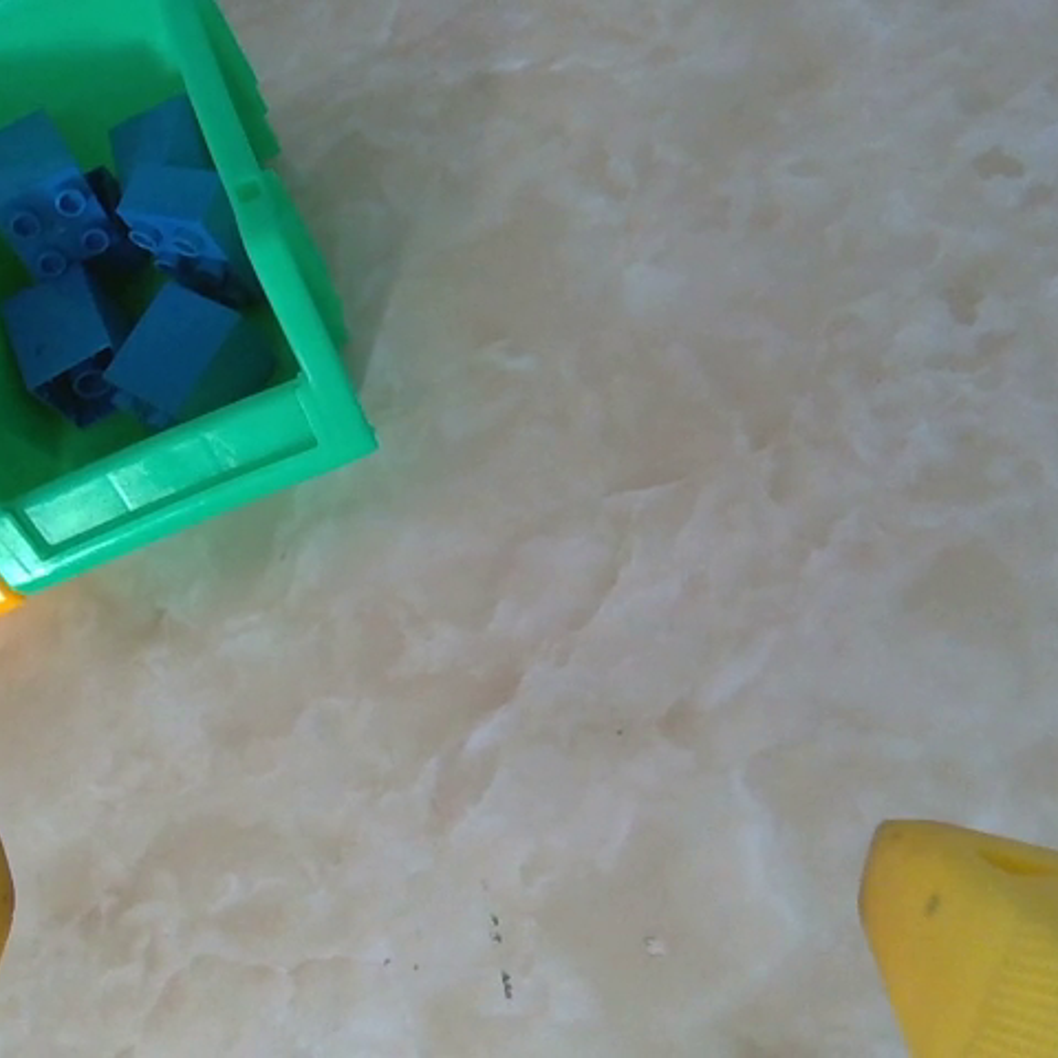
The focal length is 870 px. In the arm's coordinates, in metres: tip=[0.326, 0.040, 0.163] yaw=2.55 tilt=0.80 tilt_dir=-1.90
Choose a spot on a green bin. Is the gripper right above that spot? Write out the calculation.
Green bin: at (51, 497)
Where the gripper would land: (585, 839)
Offset right in the picture ≈ -0.142 m
Offset up in the picture ≈ 0.095 m
Picture right, in the arm's axes = (cos(yaw), sin(yaw)) = (cos(2.55), sin(2.55)) = (-0.830, 0.558)
Picture up, in the arm's axes = (-sin(yaw), cos(yaw)) = (-0.558, -0.830)
Move = offset right · picture right + offset up · picture up = -0.142 · (-0.830, 0.558) + 0.095 · (-0.558, -0.830) = (0.065, -0.158) m
Goal = tip + move = (0.326, 0.040) + (0.065, -0.158) = (0.391, -0.118) m
Distance to move = √(0.065² + (-0.158)²) = 0.171 m
Lined up (within 0.02 m)? 0.171 ≥ 0.02, so no
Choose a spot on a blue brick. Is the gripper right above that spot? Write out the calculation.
Blue brick: at (67, 329)
Where the gripper would land: (585, 839)
Offset right in the picture ≈ -0.153 m
Offset up in the picture ≈ 0.158 m
Picture right, in the arm's axes = (cos(yaw), sin(yaw)) = (cos(2.55), sin(2.55)) = (-0.830, 0.558)
Picture up, in the arm's axes = (-sin(yaw), cos(yaw)) = (-0.558, -0.830)
Move = offset right · picture right + offset up · picture up = -0.153 · (-0.830, 0.558) + 0.158 · (-0.558, -0.830) = (0.039, -0.217) m
Goal = tip + move = (0.326, 0.040) + (0.039, -0.217) = (0.365, -0.177) m
Distance to move = √(0.039² + (-0.217)²) = 0.220 m
Lined up (within 0.02 m)? 0.220 ≥ 0.02, so no
